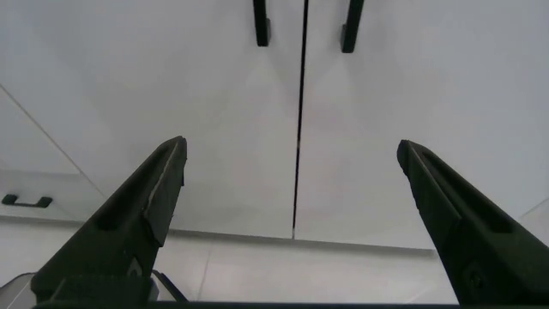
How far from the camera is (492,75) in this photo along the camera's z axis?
264mm

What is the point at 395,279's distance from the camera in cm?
58.0

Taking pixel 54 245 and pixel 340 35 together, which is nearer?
pixel 340 35

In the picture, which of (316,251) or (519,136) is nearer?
(519,136)

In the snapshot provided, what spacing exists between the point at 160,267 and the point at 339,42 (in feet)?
2.023

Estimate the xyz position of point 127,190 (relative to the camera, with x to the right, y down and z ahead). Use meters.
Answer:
(-0.044, 0.011, 0.084)

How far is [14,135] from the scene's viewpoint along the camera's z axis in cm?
45.3

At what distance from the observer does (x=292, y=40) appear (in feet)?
0.866

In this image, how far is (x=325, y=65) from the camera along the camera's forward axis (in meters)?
0.278

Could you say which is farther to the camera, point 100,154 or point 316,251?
point 316,251

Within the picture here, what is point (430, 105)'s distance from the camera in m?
0.297

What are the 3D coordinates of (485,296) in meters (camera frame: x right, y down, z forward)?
(0.055, 0.037, 0.072)

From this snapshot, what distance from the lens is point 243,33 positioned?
265 mm

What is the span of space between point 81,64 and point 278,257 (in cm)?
50.7

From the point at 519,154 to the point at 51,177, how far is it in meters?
0.767

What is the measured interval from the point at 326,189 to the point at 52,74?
0.393 meters

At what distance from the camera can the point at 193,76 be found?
1.023 feet

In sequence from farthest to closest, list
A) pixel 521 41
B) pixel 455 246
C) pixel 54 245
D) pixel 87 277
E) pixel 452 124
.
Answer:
1. pixel 54 245
2. pixel 452 124
3. pixel 521 41
4. pixel 455 246
5. pixel 87 277

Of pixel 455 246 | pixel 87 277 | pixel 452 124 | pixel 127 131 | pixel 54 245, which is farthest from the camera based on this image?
pixel 54 245

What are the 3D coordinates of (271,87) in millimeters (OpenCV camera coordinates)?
(-2, -72, 305)

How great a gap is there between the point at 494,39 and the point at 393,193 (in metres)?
0.237

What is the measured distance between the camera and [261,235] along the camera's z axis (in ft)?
1.878

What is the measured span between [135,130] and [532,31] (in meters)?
0.448
